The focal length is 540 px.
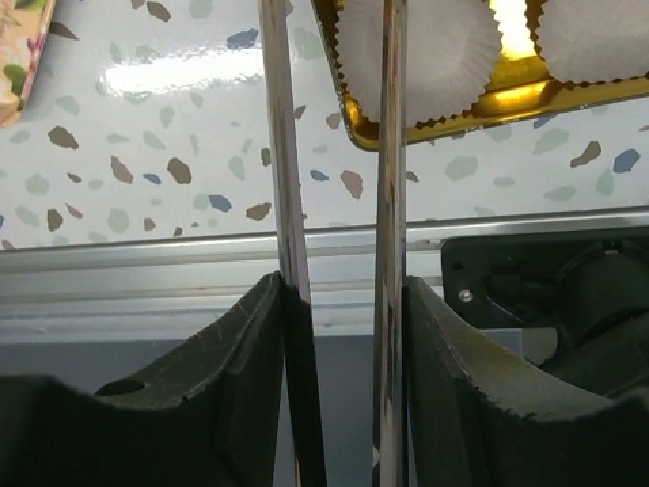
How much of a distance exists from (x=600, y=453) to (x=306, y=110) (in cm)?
28.2

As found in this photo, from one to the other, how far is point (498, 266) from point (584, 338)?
7.9 cm

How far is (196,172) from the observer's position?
34.2cm

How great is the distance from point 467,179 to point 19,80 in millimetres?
274

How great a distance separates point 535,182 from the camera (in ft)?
1.006

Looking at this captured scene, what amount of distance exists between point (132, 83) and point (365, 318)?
0.215 meters

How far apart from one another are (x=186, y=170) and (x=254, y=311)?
0.808 ft

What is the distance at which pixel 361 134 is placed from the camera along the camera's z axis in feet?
0.845

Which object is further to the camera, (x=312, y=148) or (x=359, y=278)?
(x=359, y=278)

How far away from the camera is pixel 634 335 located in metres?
0.221

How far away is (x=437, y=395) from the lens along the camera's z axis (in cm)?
9.2

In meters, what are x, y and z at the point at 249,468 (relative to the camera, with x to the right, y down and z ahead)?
(-0.012, 0.037, 0.090)

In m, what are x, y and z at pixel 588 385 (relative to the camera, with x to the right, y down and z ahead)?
(0.037, 0.020, 0.074)

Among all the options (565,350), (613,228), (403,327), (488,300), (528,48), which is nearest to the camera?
(403,327)

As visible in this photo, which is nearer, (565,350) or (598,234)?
(565,350)

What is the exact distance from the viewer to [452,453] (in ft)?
0.261

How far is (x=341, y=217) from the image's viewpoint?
1.124 ft

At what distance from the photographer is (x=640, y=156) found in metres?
0.287

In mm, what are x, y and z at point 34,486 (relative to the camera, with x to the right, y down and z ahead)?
(-19, 16, 36)

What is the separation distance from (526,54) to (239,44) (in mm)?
150

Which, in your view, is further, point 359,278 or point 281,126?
point 359,278

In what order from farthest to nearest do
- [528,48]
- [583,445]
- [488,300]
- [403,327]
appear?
[488,300]
[528,48]
[403,327]
[583,445]

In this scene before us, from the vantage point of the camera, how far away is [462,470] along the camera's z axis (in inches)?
2.88
